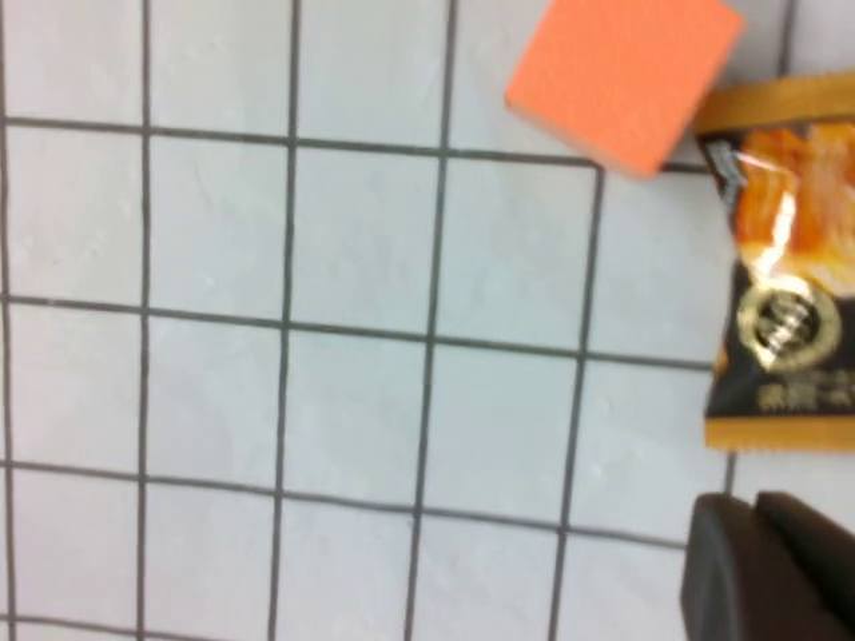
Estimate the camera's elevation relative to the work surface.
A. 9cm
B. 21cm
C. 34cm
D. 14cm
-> B.
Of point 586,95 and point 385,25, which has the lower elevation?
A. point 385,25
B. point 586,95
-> A.
